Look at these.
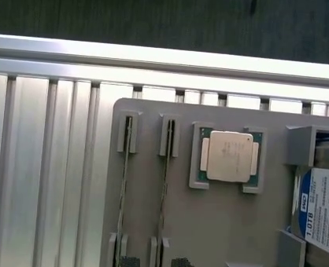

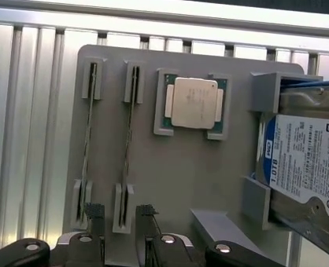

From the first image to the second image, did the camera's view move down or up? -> down
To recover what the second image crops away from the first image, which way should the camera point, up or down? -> up
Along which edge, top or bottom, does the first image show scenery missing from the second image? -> top
